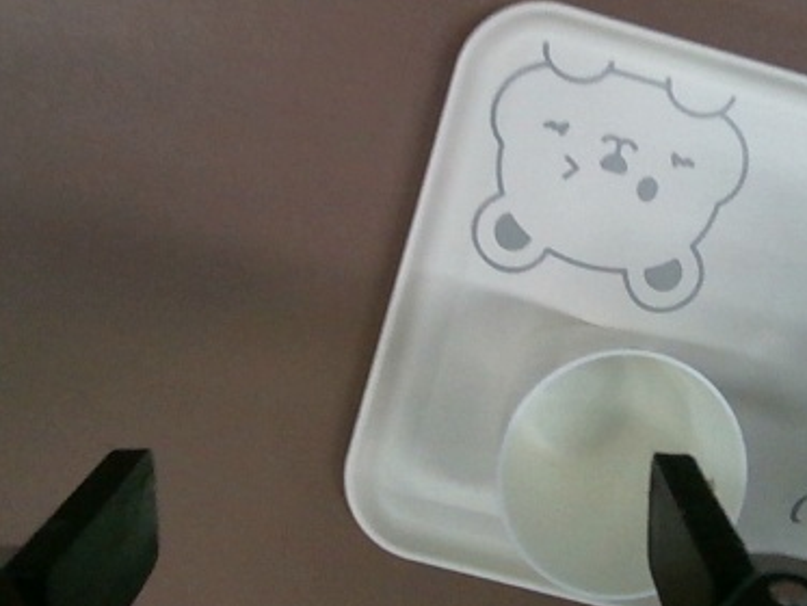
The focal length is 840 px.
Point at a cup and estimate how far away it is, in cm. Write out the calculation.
Location: (585, 436)
Endpoints: (523, 552), (710, 385)
Apparent span = √((710 - 523)² + (552 - 385)²) = 251 px
Actual span ≈ 9.2 cm
Distance from the camera = focal length × actual span / apparent span = 840 × 9.2 / 251 = 30.8 cm
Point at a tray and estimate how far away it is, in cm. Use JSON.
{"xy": [782, 230], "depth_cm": 32.9}
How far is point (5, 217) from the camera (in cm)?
32.5
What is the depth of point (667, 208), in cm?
32.7
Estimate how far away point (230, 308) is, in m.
0.328
